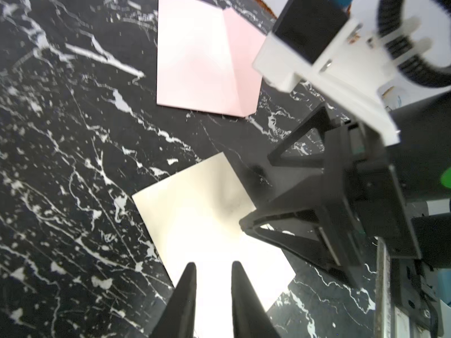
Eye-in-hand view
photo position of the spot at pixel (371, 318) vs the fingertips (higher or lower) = lower
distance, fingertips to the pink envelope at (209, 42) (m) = 0.293
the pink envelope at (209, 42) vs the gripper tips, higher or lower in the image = higher
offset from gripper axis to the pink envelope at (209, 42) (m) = 0.010 to the left and 0.113 up
